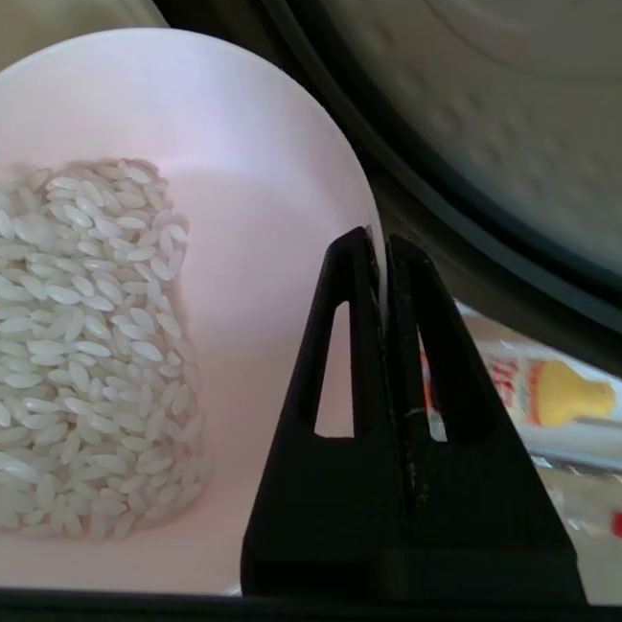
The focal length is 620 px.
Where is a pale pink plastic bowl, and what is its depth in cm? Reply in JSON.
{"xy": [160, 96], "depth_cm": 16.5}
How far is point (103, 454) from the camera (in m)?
0.170
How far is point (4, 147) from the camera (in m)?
0.170
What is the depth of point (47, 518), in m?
0.161
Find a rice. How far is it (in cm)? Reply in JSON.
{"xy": [20, 347], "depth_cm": 16.8}
